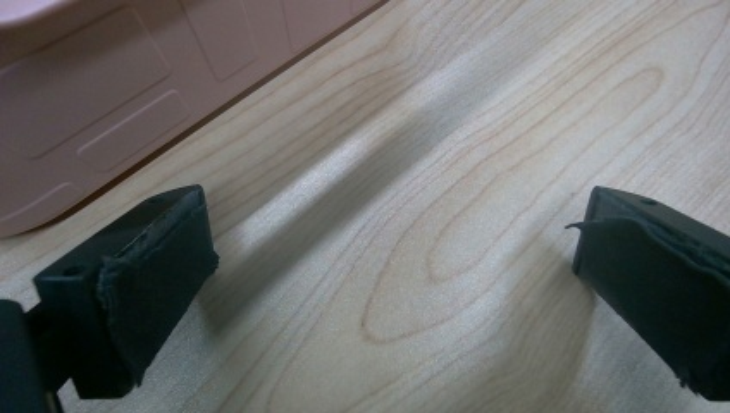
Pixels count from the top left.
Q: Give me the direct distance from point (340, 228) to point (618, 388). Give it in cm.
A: roughly 7.6 centimeters
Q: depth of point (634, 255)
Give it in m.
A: Point (634, 255) sits about 0.070 meters away.
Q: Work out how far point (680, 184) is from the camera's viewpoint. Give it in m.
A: Its depth is about 0.105 meters.
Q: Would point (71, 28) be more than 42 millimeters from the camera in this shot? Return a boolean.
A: True
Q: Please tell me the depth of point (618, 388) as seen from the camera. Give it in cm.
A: Roughly 8.5 centimeters from the viewpoint.
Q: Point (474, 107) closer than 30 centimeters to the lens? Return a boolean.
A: True
